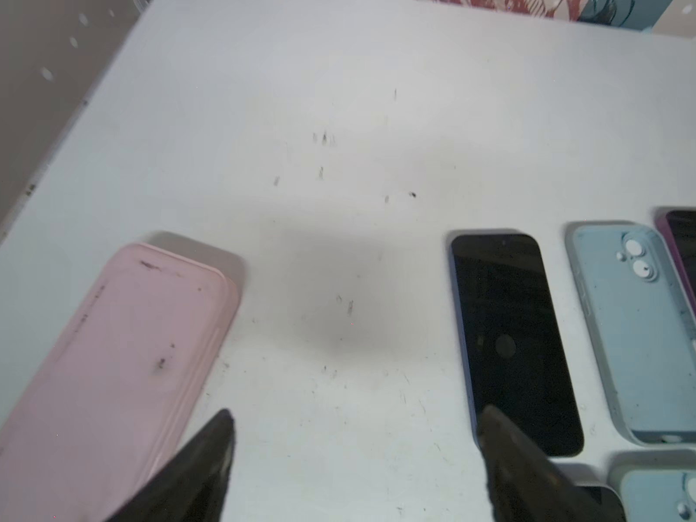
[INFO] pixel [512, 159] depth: 27 cm
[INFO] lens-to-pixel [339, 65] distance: 31 cm
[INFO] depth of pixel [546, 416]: 19 cm
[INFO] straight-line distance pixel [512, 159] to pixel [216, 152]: 28 cm
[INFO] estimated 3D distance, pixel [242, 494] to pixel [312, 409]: 6 cm
